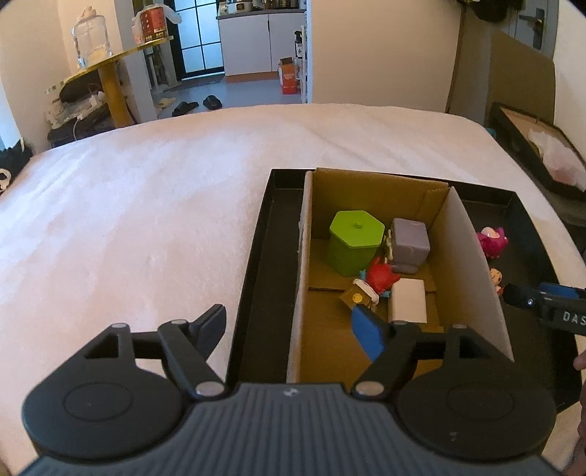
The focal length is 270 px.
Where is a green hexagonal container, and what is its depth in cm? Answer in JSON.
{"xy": [352, 246], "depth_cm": 24.9}
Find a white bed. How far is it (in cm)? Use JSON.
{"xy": [147, 220], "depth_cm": 38.1}
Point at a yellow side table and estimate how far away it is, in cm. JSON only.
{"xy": [109, 73], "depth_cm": 72.1}
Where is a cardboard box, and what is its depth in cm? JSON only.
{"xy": [473, 256], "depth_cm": 20.4}
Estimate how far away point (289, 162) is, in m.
0.469
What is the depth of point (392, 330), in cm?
9.9
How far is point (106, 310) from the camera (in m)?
0.276
